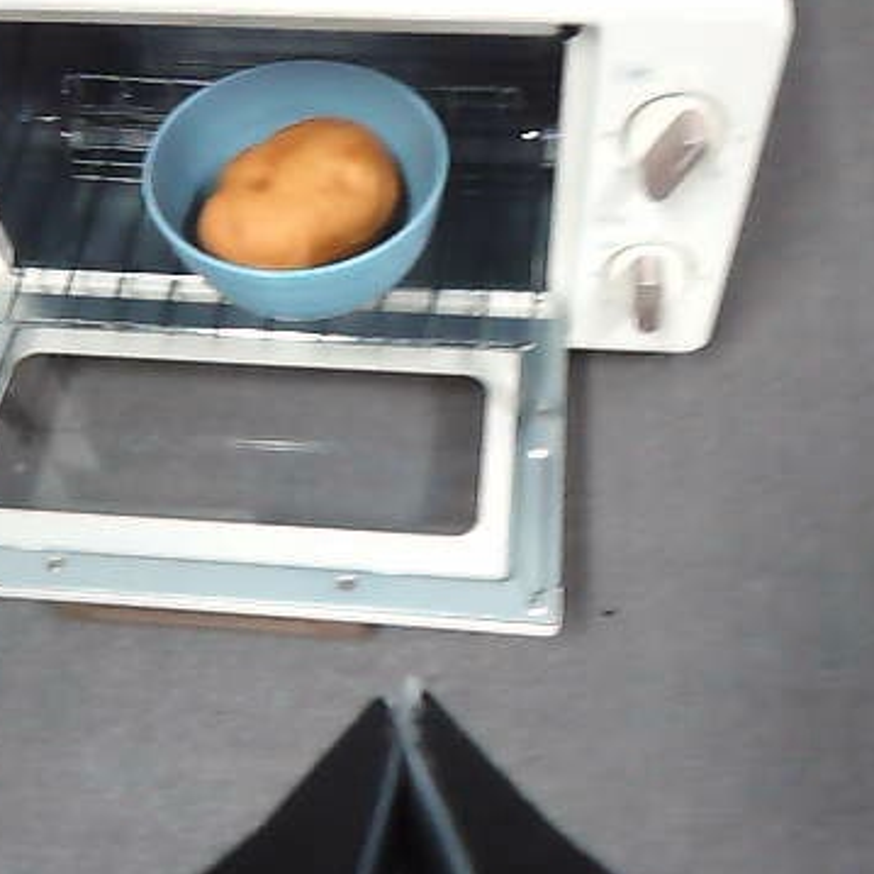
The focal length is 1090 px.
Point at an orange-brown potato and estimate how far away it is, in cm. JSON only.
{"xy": [300, 195], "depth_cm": 42.4}
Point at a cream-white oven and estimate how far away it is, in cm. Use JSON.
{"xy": [685, 30], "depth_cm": 36.9}
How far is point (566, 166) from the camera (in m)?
0.431
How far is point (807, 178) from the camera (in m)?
0.606
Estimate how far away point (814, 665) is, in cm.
46.1
